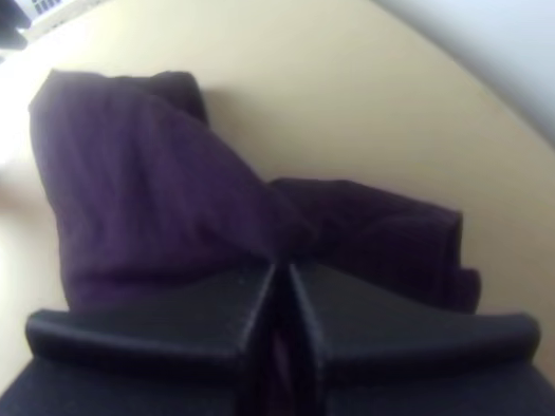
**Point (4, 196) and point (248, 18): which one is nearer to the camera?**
point (4, 196)

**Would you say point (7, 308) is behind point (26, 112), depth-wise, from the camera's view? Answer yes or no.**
no

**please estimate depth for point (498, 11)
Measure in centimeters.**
48.5

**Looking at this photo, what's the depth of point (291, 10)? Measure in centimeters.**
49.6

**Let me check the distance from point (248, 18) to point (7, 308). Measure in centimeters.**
51.5

